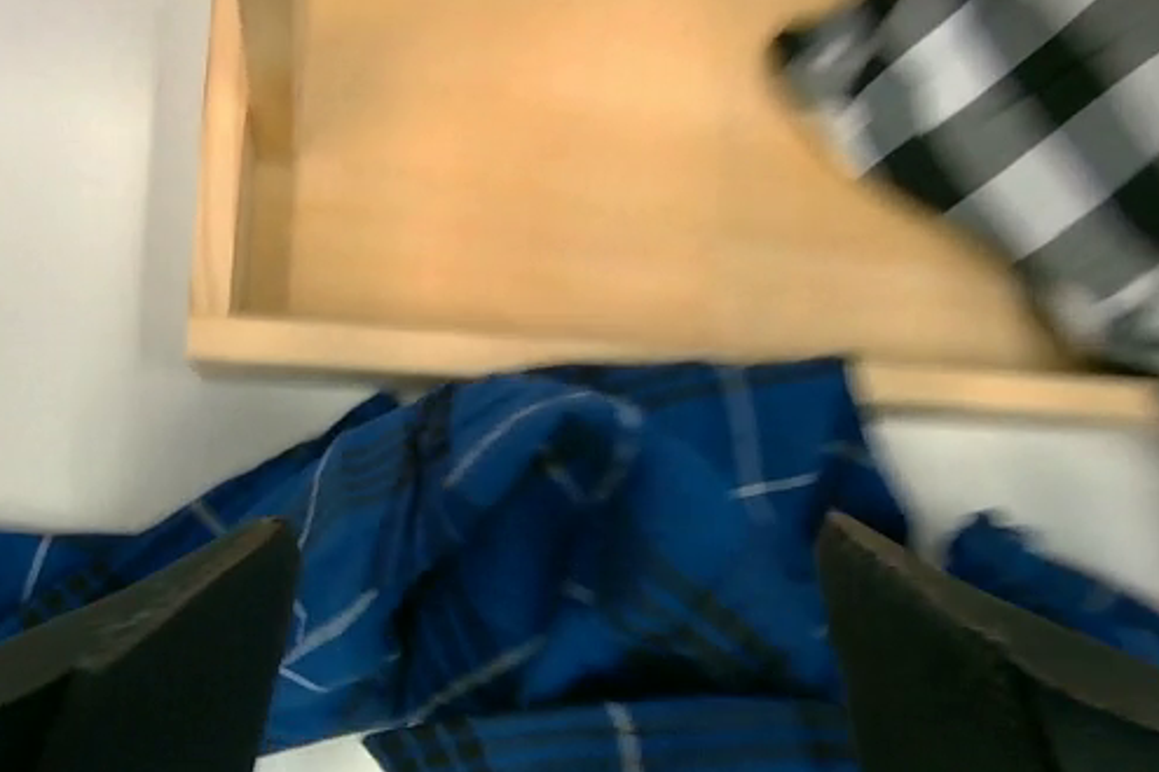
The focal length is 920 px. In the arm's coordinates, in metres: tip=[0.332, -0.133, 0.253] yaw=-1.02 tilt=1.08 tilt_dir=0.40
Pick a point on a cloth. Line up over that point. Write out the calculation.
Cloth: at (1057, 83)
Spot straight below the gripper: (451, 561)
Gap right in the image ≈ 0.298 m
Gap up in the image ≈ 0.231 m
Image right, in the arm's axes = (cos(yaw), sin(yaw)) = (cos(-1.02), sin(-1.02)) = (0.523, -0.852)
Image up, in the arm's axes = (-sin(yaw), cos(yaw)) = (0.852, 0.523)
Move = gap right × image right + gap up × image up = 0.298 × (0.523, -0.852) + 0.231 × (0.852, 0.523) = (0.353, -0.133) m
Goal = tip + move = (0.332, -0.133) + (0.353, -0.133) = (0.685, -0.266) m
Length of the move = √(0.353² + (-0.133)²) = 0.377 m
Already lined up (within 0.02 m)? 0.377 ≥ 0.02, so no
